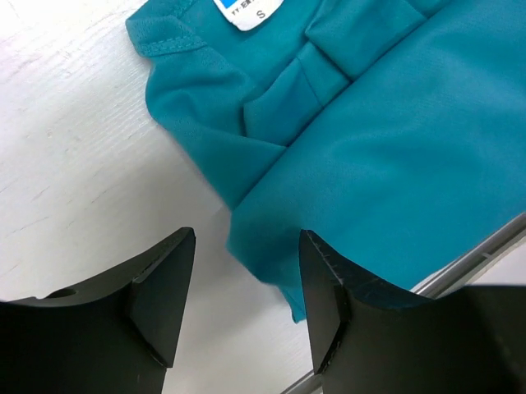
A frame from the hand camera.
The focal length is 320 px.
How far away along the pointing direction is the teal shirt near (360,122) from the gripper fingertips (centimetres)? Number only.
5.5
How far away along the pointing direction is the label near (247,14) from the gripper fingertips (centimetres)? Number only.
8.3
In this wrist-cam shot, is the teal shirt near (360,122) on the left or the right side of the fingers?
right
